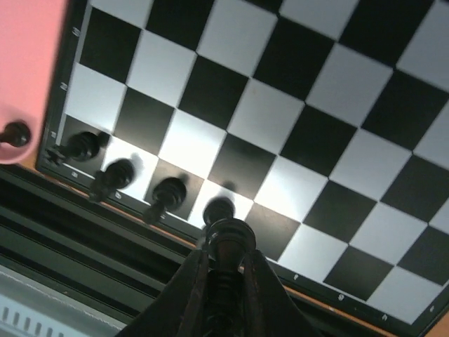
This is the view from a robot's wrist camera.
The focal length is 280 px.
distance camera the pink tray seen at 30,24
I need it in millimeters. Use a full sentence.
The camera sees the pink tray seen at 30,24 at a depth of 166 mm.
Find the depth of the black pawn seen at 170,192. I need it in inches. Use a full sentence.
The distance from the camera to the black pawn seen at 170,192 is 6.3 in.
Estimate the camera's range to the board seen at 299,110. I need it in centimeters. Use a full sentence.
The z-distance from the camera to the board seen at 299,110 is 14.6 cm.
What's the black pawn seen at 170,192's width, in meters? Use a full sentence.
In reality, the black pawn seen at 170,192 is 0.017 m wide.
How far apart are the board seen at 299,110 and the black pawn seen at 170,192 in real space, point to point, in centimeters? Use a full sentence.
As the crow flies, the board seen at 299,110 to the black pawn seen at 170,192 is 8.6 cm.
